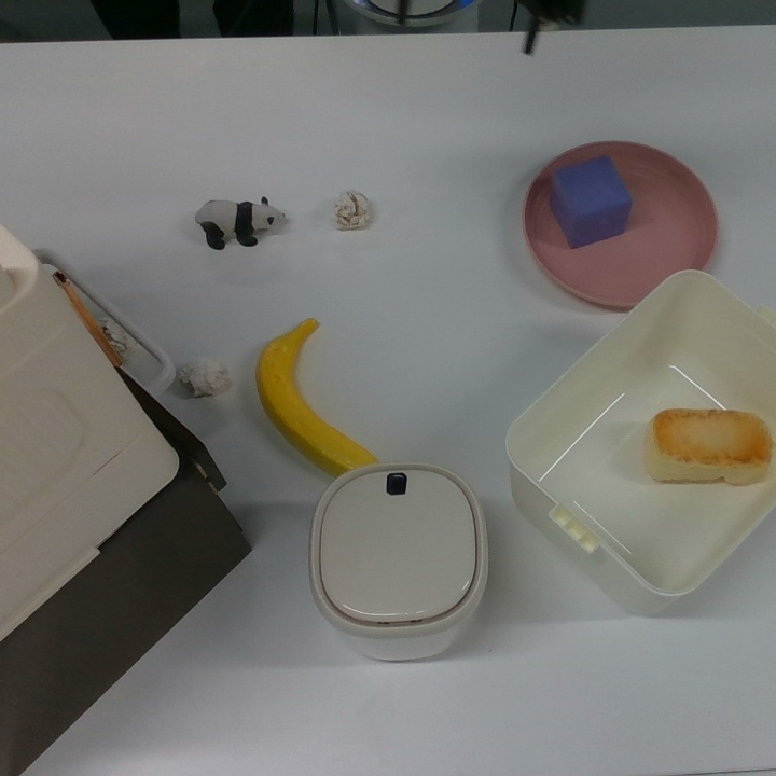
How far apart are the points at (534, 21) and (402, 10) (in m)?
0.09
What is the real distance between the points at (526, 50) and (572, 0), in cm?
6.6
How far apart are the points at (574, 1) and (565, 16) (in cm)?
1.6
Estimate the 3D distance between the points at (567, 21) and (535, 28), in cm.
2.6
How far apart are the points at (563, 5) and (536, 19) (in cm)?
2.5
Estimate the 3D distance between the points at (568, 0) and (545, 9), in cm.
1.9
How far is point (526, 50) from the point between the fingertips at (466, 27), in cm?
4.7
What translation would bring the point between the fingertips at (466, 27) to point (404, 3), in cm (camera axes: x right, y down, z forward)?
-4.2, -0.8, -2.1
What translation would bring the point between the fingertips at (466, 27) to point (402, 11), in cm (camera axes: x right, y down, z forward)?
-4.4, -0.4, -2.1
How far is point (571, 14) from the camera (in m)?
0.64
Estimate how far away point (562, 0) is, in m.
0.64
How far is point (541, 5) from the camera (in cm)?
63.7
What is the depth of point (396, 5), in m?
0.66
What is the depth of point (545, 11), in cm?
64.1
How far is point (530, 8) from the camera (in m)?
0.64
